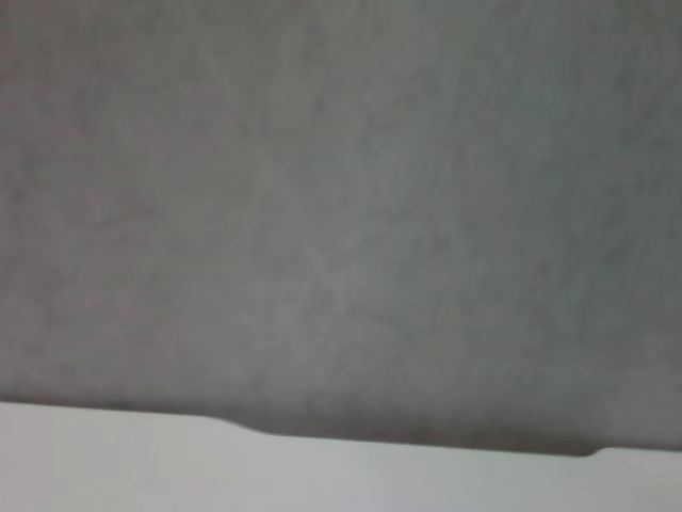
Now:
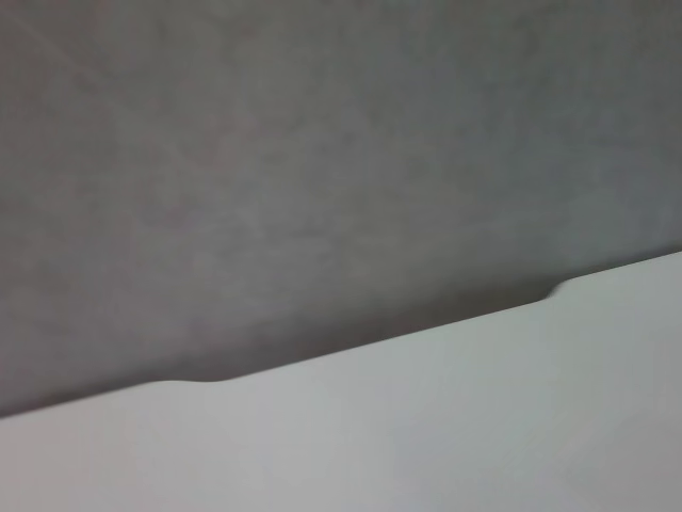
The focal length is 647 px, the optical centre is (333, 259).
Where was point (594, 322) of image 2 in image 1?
[627, 492]
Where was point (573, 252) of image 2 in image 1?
[617, 421]
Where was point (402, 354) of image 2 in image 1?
[438, 463]
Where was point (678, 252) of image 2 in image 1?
out of view
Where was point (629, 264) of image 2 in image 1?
[665, 451]
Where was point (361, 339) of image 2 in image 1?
[398, 440]
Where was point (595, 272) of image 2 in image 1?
[632, 449]
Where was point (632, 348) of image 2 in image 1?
out of view
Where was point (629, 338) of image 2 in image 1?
out of view
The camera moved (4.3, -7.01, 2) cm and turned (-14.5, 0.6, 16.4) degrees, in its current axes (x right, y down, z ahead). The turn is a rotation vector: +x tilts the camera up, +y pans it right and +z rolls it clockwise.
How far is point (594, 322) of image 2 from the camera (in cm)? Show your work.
In image 1: (627, 492)
Lens distortion: small
With the camera's turn undone = (627, 492) rotated by (14.5, -0.6, -16.4) degrees = (636, 235)
Parallax in y = 235 − 322 = -87 px
Pixels from centre = 235 − 259 = -24 px
Depth = (focal length × move down − pixels from centre × move ahead) / parallax = (647 × (-7.01) − (-24) × 2) / (-87) = (-4535.47 − (-48)) / (-87) = -4487.47 / (-87) = 51.6 cm
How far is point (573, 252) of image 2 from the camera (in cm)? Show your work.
In image 1: (617, 421)
Lens distortion: small
With the camera's turn undone = (617, 421) rotated by (14.5, -0.6, -16.4) degrees = (615, 172)
Parallax in y = 172 − 252 = -80 px
Pixels from centre = 172 − 259 = -87 px
Depth = (focal length × move down − pixels from centre × move ahead) / parallax = (647 × (-7.01) − (-87) × 2) / (-80) = (-4535.47 − (-174)) / (-80) = -4361.47 / (-80) = 54.5 cm
